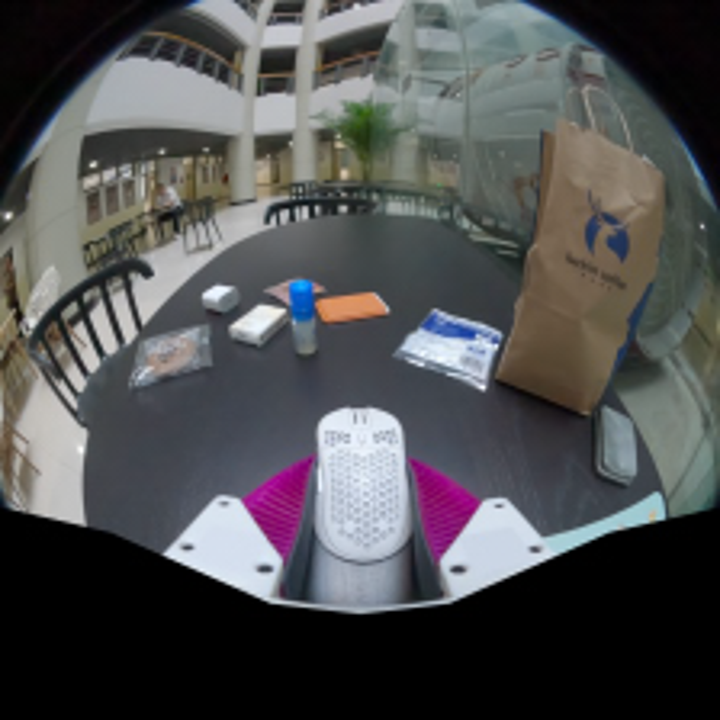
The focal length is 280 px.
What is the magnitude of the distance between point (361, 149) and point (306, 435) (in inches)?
177.82

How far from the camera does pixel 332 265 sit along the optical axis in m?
0.545

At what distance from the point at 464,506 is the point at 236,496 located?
6.27 inches

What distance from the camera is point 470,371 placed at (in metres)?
0.285

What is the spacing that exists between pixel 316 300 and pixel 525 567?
40.7 centimetres

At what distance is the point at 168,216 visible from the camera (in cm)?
391.4

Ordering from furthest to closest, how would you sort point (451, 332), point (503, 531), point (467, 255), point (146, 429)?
point (467, 255), point (451, 332), point (146, 429), point (503, 531)

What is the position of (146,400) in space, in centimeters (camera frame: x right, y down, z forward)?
(-23.3, 4.5, 23.7)

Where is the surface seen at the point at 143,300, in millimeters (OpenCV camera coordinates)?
(-2358, -634, 2308)

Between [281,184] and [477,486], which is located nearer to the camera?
[477,486]

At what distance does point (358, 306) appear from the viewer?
394 mm

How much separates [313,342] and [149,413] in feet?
0.653

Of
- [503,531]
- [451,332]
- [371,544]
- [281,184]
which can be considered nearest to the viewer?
[503,531]

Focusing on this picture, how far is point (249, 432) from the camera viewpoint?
0.222 m

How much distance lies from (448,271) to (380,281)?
0.555 ft

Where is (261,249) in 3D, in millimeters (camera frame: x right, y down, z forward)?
(-254, -283, 655)

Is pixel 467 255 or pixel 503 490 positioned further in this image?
pixel 467 255

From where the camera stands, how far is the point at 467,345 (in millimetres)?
322

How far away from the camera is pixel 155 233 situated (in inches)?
158.67

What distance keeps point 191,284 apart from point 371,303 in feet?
1.228

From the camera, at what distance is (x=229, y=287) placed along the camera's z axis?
38.8 centimetres

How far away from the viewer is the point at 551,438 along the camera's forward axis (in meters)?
0.216

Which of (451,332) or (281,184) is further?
(281,184)
